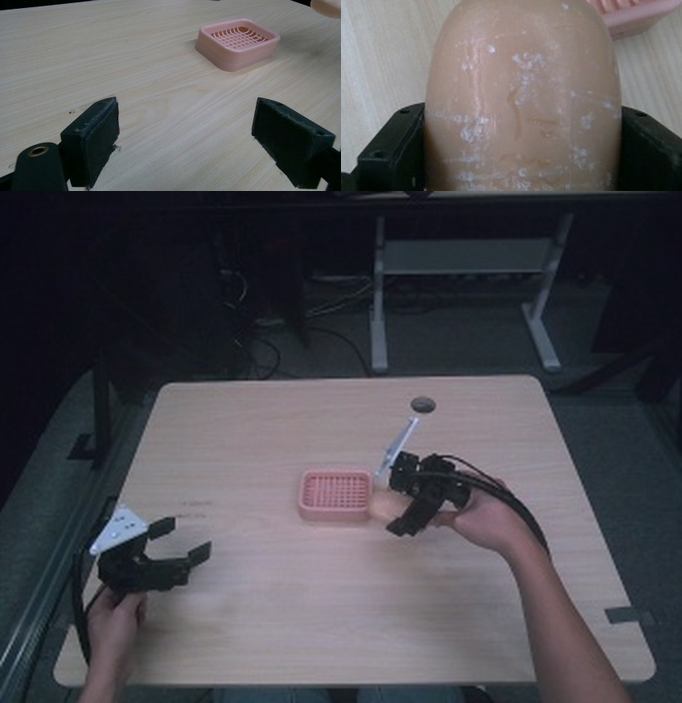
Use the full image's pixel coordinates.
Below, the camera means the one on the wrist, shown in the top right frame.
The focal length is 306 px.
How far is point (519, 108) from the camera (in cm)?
7.0
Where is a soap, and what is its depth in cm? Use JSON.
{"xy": [521, 137], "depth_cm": 7.0}
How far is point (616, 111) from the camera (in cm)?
8.0
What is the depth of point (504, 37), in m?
0.072
